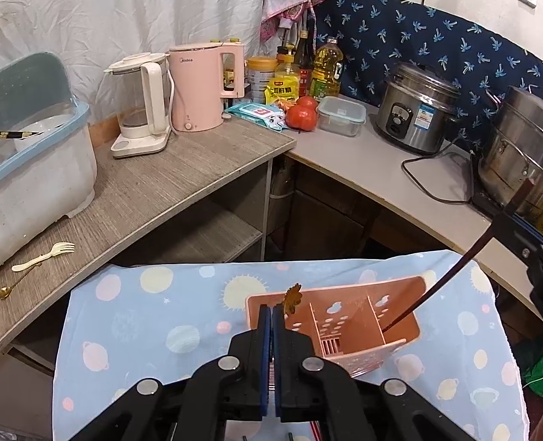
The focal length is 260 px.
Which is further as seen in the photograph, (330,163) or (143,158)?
(330,163)

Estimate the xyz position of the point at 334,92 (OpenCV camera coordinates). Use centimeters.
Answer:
(22.8, -47.6, 87.1)

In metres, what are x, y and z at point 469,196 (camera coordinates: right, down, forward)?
(0.575, -0.084, 0.609)

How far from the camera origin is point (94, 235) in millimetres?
370

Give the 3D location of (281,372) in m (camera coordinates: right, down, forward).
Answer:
(0.003, 0.048, 0.074)

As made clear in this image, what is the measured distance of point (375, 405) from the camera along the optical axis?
58 mm

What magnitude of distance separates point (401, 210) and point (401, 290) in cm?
31.9

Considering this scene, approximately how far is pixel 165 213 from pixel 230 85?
1.386 ft

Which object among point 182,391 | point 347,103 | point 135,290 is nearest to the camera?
point 182,391

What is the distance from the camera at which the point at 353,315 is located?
0.913ft

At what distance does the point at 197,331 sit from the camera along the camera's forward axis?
31.9 centimetres

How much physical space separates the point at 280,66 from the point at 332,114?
251 mm

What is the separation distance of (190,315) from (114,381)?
0.149 metres

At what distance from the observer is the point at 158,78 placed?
0.454 metres

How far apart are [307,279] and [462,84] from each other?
0.943m

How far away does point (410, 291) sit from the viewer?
0.254 meters

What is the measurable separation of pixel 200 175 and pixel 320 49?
641 millimetres

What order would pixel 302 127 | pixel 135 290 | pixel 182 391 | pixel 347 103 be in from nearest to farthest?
pixel 182 391
pixel 135 290
pixel 302 127
pixel 347 103

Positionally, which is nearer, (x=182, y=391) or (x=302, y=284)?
(x=182, y=391)

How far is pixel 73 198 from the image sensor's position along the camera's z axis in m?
0.370

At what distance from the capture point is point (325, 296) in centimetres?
23.8

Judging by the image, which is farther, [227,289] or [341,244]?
[341,244]

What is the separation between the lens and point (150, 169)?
0.511m
